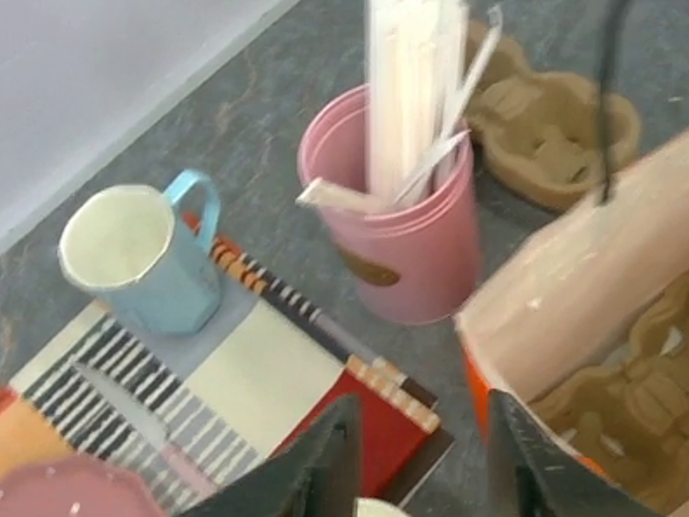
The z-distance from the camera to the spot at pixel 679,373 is 45.5 centimetres.
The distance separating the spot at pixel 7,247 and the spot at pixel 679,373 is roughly 59.2 centimetres.
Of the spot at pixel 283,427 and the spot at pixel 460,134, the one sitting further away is the spot at pixel 283,427.
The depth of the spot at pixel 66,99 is 66.9 centimetres.
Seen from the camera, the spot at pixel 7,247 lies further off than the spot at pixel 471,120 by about 12.6 centimetres.
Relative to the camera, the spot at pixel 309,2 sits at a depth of 74.0 centimetres.
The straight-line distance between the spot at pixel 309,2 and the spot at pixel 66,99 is 25.8 centimetres.
